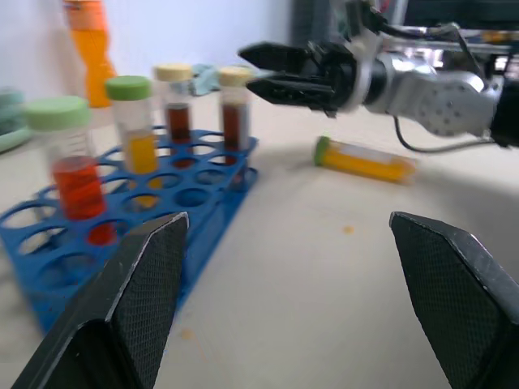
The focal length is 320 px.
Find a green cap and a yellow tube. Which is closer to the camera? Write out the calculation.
Green cap: at (125, 88), depth ≈ 22.9 cm
Yellow tube: at (352, 158), depth ≈ 36.5 cm
Comparison: 22.9 < 36.5
Answer: green cap
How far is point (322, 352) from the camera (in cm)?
17.7
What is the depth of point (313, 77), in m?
0.316
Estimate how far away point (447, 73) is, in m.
0.321
